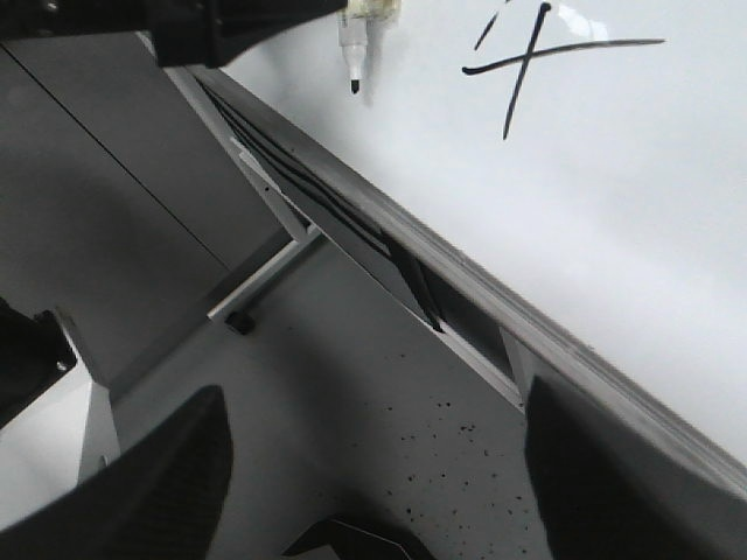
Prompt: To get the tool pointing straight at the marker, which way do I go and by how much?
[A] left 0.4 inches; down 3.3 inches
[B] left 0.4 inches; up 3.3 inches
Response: B

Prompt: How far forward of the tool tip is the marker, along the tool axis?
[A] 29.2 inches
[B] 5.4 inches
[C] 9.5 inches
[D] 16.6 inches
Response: C

